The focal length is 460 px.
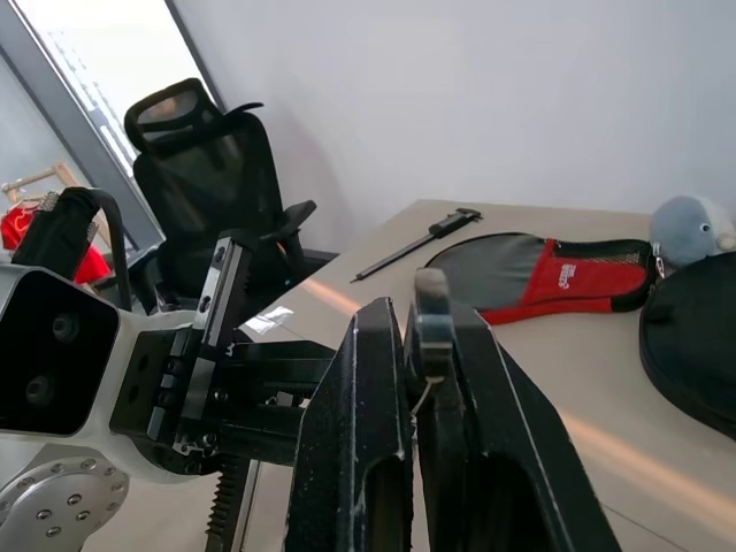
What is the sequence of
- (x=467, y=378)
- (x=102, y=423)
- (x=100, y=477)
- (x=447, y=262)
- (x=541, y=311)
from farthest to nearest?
(x=447, y=262) → (x=541, y=311) → (x=100, y=477) → (x=102, y=423) → (x=467, y=378)

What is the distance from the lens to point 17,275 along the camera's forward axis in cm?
12.9

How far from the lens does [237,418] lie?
16.0cm

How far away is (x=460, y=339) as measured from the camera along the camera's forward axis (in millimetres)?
77

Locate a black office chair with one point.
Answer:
[213, 173]

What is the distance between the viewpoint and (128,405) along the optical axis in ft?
0.517

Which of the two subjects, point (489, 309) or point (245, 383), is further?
point (489, 309)

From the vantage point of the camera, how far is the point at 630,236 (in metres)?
0.526

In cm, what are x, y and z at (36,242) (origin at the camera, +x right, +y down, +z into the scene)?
(-11.6, -1.1, 15.7)

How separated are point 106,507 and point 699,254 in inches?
20.19

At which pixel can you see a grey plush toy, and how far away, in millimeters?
(690, 224), 428 millimeters

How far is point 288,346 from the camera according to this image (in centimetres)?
16.7

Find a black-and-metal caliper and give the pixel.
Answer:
(419,240)

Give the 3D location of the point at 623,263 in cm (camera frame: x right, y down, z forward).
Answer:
(27.0, -1.1, 46.7)

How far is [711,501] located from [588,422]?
3.55 inches

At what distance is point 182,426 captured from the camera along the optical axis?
0.159 meters

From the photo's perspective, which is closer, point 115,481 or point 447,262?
point 115,481

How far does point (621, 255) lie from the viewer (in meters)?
0.480

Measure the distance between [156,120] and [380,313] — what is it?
1362mm

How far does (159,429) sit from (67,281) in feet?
0.189
